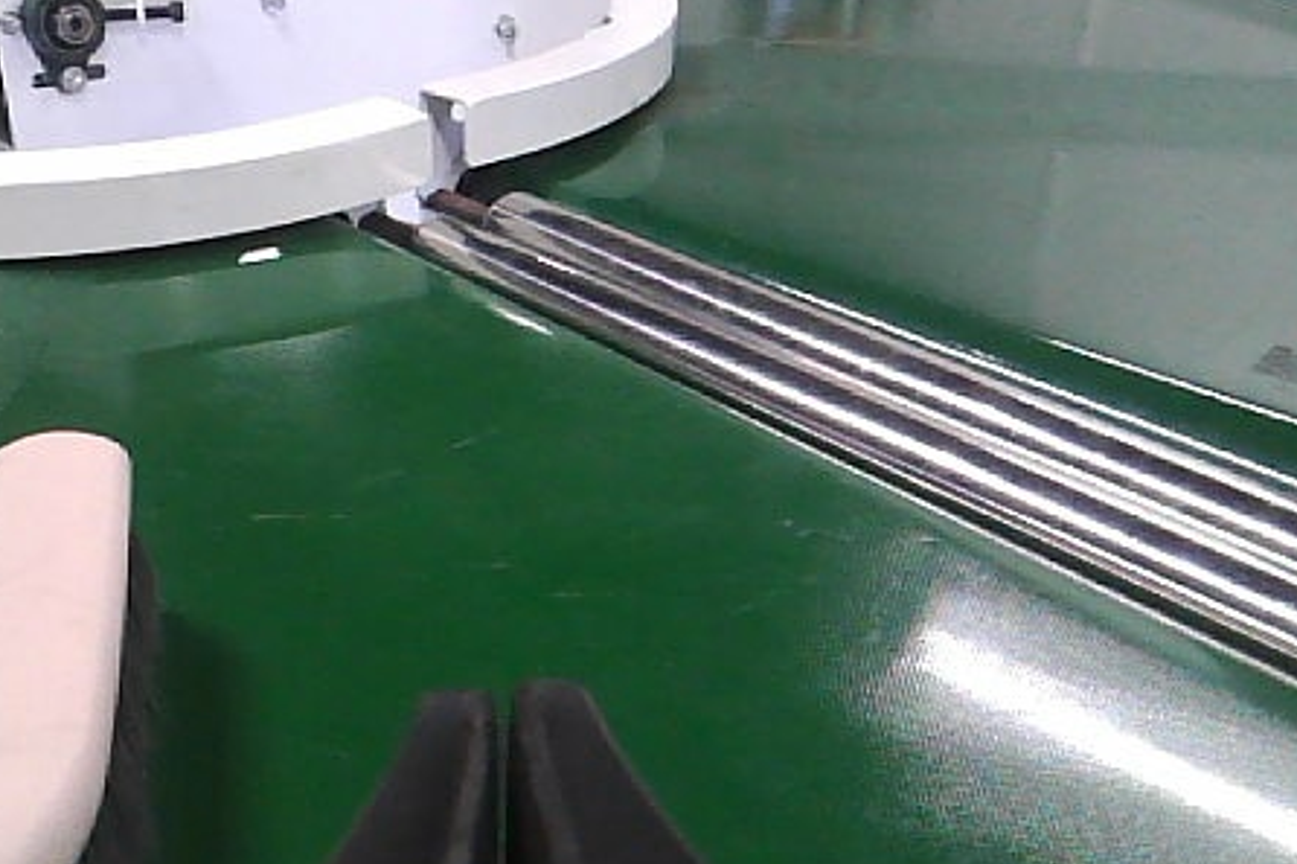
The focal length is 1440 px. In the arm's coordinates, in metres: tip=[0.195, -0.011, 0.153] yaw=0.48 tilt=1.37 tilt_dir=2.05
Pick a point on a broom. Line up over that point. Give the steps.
Broom: at (13, 714)
Spot straight below the gripper: below the image
Gap right in the image ≈ -0.087 m
Gap up in the image ≈ 0.112 m
Image right, in the arm's axes = (cos(yaw), sin(yaw)) = (cos(0.48), sin(0.48)) = (0.887, 0.462)
Image up, in the arm's axes = (-sin(yaw), cos(yaw)) = (-0.462, 0.887)
Move = gap right × image right + gap up × image up = -0.087 × (0.887, 0.462) + 0.112 × (-0.462, 0.887) = (-0.129, 0.059) m
New position = tip + move = (0.195, -0.011) + (-0.129, 0.059) = (0.066, 0.048) m
Length of the move = √((-0.129)² + 0.059²) = 0.142 m
Lined up to begin with (within 0.02 m)? 0.142 ≥ 0.02, so no
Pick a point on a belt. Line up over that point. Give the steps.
Belt: at (783, 658)
Spot straight below the gripper: below the image
Gap right in the image ≈ 0.077 m
Gap up in the image ≈ 0.195 m
Image right, in the arm's axes = (cos(yaw), sin(yaw)) = (cos(0.48), sin(0.48)) = (0.887, 0.462)
Image up, in the arm's axes = (-sin(yaw), cos(yaw)) = (-0.462, 0.887)
Move = gap right × image right + gap up × image up = 0.077 × (0.887, 0.462) + 0.195 × (-0.462, 0.887) = (-0.022, 0.209) m
New position = tip + move = (0.195, -0.011) + (-0.022, 0.209) = (0.173, 0.198) m
Length of the move = √((-0.022)² + 0.209²) = 0.210 m
Lined up to begin with (within 0.02 m)? 0.210 ≥ 0.02, so no
